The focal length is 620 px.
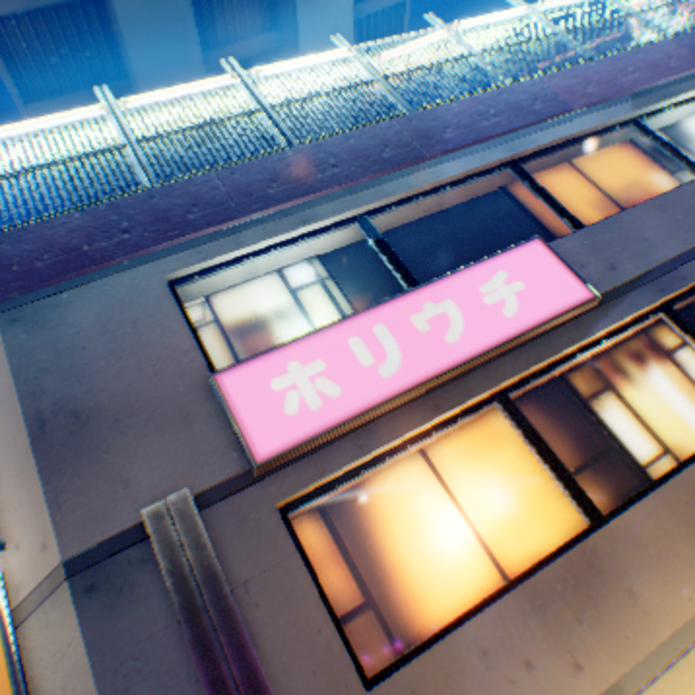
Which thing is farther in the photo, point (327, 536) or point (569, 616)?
point (327, 536)

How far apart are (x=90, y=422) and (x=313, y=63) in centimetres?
707

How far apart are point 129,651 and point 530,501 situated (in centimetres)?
413

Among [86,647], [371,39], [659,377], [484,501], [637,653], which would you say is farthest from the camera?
[371,39]

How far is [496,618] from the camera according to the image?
19.1ft

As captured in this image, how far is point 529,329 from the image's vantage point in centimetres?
729

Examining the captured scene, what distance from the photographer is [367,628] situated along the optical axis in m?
6.25

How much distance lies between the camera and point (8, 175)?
26.2 feet

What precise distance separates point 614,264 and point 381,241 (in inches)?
121

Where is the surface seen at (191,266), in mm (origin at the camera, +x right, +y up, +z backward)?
(-1896, 1030, -7428)

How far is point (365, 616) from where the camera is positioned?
630cm

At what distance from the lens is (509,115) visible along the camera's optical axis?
31.7ft

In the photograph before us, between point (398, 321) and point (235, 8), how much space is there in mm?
16322

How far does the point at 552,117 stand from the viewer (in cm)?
982

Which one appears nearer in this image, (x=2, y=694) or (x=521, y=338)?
(x=2, y=694)

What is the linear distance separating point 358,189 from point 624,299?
12.2ft

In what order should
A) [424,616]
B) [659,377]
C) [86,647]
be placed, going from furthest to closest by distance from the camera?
[659,377] → [424,616] → [86,647]

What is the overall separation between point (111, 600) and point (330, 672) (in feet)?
6.20

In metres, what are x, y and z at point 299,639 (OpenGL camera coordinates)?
(-0.40, -2.32, -5.56)

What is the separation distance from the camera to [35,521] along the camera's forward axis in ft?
19.5

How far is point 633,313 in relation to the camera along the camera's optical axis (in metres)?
7.79

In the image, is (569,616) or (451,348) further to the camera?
(451,348)

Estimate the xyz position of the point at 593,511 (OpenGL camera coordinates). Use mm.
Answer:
(2415, -1532, -6534)
